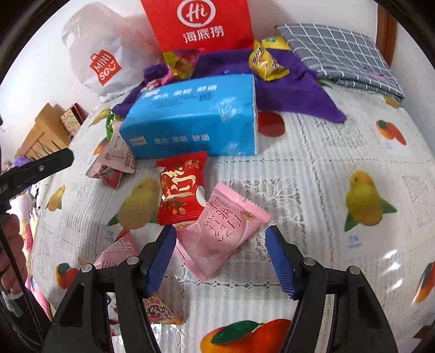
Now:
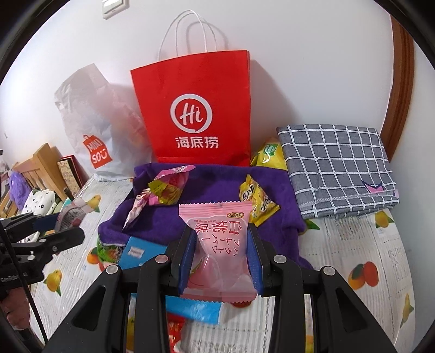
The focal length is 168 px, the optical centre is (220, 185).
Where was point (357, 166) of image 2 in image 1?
[356, 56]
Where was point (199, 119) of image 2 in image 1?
[204, 14]
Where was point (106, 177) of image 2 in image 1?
[114, 93]
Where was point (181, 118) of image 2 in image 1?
[187, 16]
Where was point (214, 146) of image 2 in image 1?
[220, 34]
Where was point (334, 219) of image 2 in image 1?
[344, 86]
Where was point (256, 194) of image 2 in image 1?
[265, 54]
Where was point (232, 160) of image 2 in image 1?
[238, 46]
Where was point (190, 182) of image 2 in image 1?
[200, 68]
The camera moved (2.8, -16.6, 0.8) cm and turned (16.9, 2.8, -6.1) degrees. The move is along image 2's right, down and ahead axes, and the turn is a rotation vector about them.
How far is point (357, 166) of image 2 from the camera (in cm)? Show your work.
Same point in image 1: (356, 56)
Lens distortion: too large to triangulate
Depth ≈ 31.3 cm
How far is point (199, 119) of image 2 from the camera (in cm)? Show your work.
Same point in image 1: (204, 14)
Lens distortion: too large to triangulate
Depth ≈ 30.4 cm
